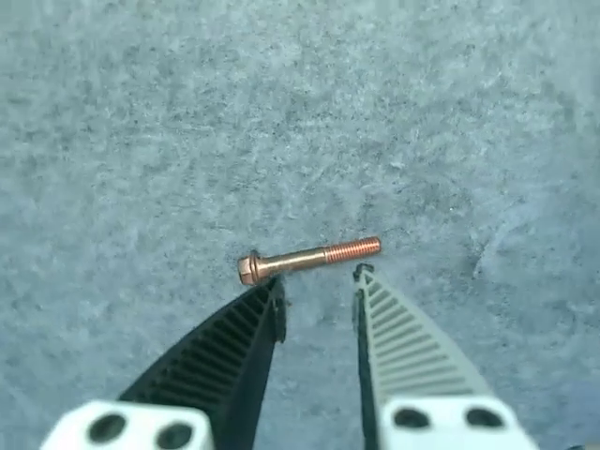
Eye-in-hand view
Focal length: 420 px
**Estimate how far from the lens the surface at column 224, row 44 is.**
About 7.6 inches from the camera.

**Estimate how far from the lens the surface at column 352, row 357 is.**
About 9.8 inches from the camera.

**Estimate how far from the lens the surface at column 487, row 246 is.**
About 8.7 inches from the camera.

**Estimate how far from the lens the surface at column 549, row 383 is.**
About 9.8 inches from the camera.

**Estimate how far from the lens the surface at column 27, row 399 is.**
About 10.6 inches from the camera.

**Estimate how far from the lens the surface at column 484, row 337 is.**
About 9.5 inches from the camera.

